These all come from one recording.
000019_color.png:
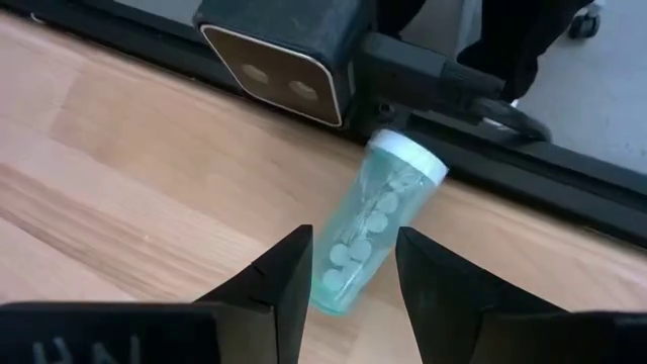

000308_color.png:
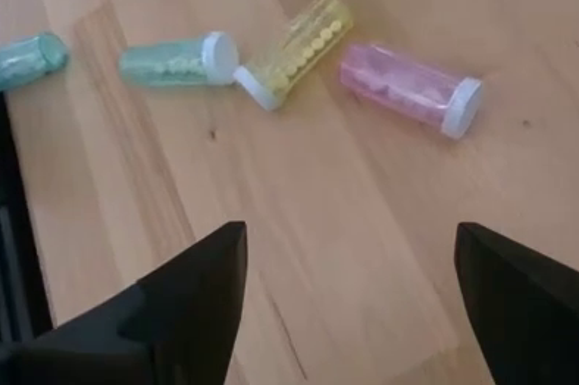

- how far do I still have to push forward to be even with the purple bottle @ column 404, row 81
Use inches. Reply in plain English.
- The purple bottle @ column 404, row 81: 4.6 inches.
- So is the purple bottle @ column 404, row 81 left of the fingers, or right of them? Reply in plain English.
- My answer: right.
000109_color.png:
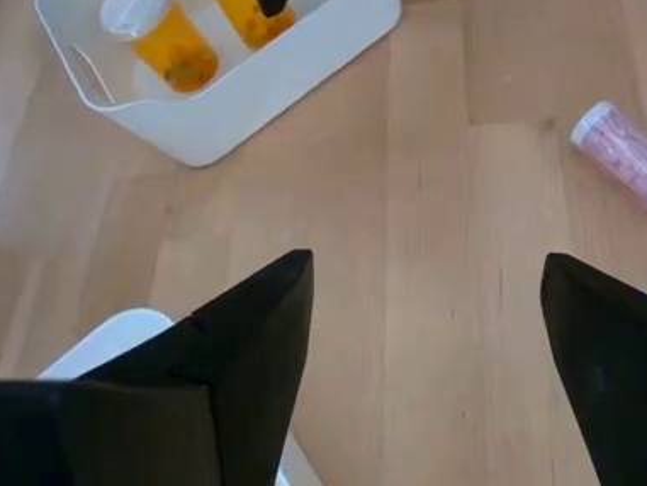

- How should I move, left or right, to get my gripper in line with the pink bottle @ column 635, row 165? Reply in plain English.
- I'd say right.
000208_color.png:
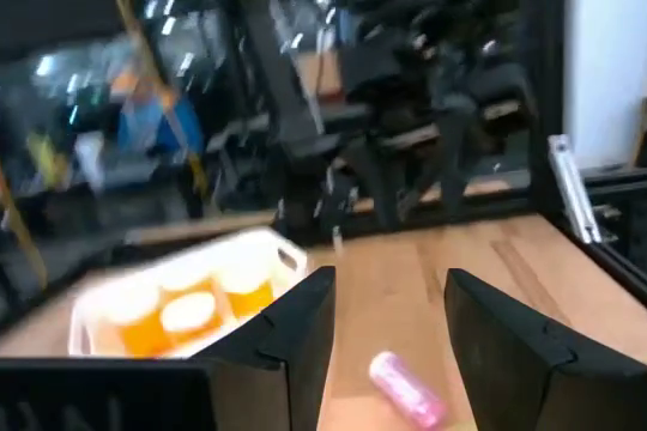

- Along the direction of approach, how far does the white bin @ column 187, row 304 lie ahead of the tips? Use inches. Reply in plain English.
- Looks like 7.7 inches.
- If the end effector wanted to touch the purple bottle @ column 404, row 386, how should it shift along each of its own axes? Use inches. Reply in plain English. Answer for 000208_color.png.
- The move is 0.9 inches right, 6.2 inches down and 5.1 inches forward.
